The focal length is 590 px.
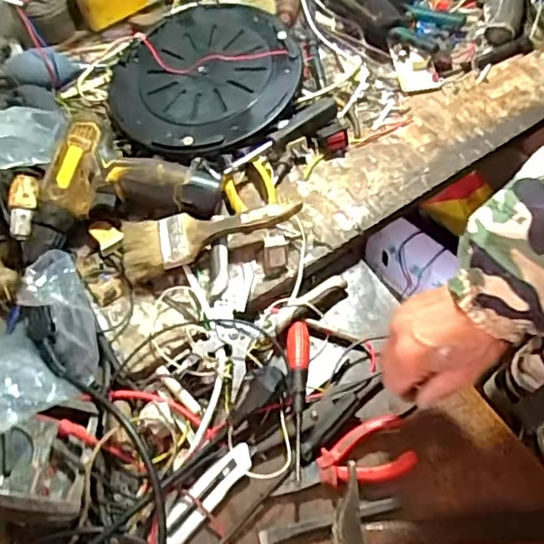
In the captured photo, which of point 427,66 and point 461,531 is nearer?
point 461,531

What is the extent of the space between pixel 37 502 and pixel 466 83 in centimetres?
69.2

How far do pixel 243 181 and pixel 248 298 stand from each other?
6.48 inches

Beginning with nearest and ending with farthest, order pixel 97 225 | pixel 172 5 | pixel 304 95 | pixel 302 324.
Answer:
1. pixel 302 324
2. pixel 97 225
3. pixel 304 95
4. pixel 172 5

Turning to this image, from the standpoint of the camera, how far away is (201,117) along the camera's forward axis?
2.369 feet

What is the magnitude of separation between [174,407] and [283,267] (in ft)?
0.611

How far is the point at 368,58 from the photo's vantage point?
0.783 m

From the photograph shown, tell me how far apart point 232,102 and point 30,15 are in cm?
32.3

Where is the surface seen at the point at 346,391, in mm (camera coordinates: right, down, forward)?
(73, 119, 578)

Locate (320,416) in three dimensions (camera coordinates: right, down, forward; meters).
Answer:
(0.046, 0.140, 0.563)

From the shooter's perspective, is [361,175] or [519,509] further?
[361,175]

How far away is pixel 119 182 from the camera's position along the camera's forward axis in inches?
25.71

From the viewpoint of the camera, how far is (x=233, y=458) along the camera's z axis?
549 mm

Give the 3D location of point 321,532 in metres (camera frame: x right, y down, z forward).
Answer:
(0.043, 0.233, 0.517)

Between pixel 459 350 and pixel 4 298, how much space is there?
0.488m

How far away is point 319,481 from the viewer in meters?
0.529

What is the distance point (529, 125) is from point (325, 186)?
26.2 cm

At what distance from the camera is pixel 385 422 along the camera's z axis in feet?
1.815

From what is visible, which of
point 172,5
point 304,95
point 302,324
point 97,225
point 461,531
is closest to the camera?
point 461,531

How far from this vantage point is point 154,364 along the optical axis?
0.592 metres

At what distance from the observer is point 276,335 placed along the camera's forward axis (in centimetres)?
60.8

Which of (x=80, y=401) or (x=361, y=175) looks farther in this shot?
(x=361, y=175)

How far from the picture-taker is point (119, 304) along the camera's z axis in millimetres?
628
